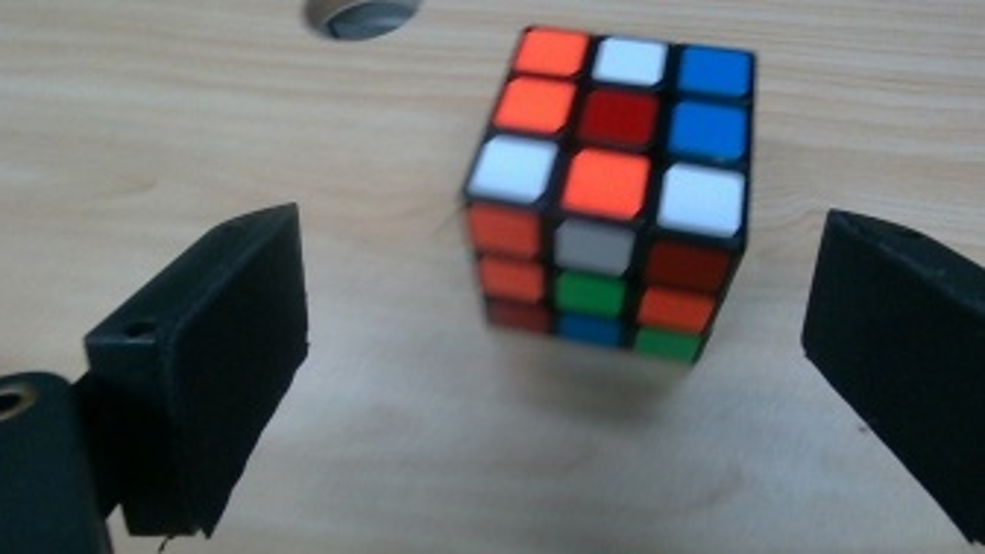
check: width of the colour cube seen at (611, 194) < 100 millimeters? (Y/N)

Y

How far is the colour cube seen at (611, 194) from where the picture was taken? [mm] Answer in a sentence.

I'd say 127 millimeters.

